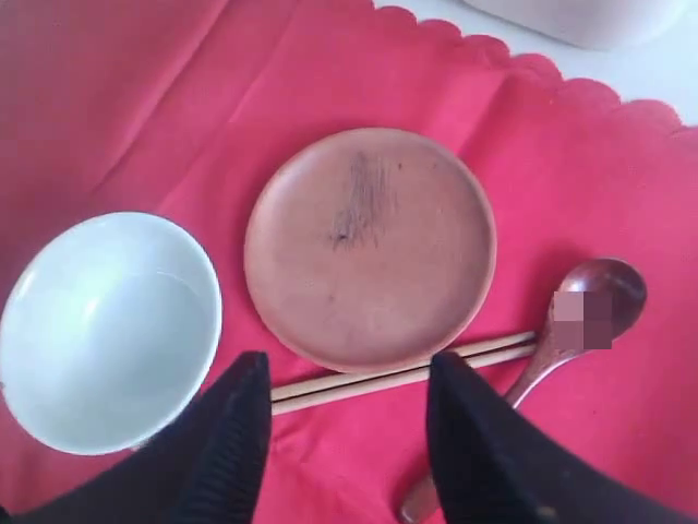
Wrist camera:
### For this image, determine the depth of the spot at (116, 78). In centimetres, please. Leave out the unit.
40.3

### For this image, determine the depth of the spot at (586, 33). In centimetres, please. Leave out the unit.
33.1

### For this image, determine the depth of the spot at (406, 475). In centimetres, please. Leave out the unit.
28.6

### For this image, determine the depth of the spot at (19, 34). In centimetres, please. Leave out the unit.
43.2

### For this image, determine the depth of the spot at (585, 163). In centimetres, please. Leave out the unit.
31.9

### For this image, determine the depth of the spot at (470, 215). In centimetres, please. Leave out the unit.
31.3

